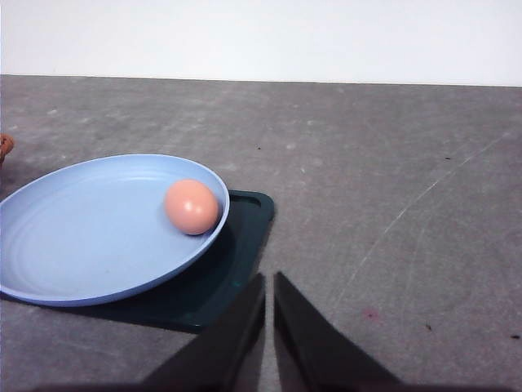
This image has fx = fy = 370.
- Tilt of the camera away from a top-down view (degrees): 56 degrees
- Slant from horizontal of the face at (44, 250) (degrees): 6 degrees
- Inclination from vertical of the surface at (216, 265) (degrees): 88 degrees
